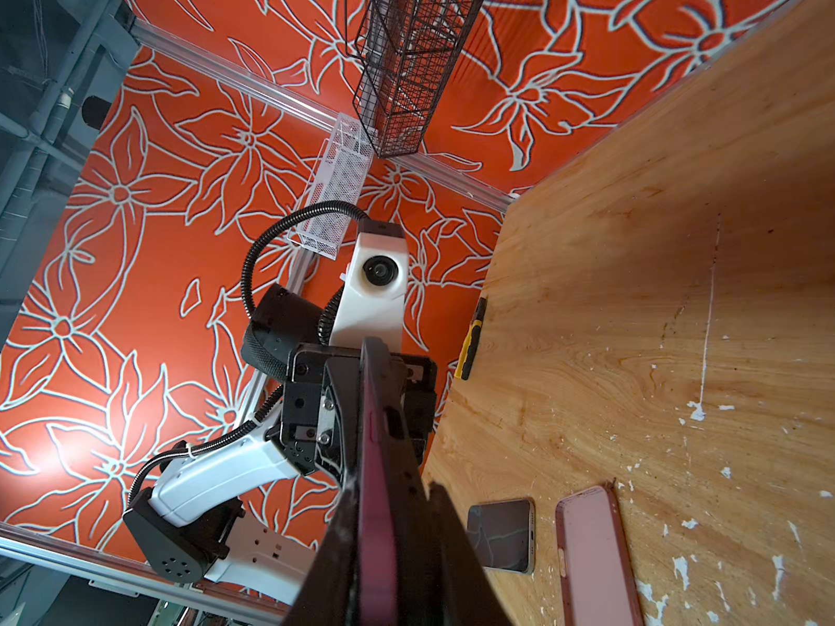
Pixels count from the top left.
measured depth of the phone @ (383, 488) = 8 cm.
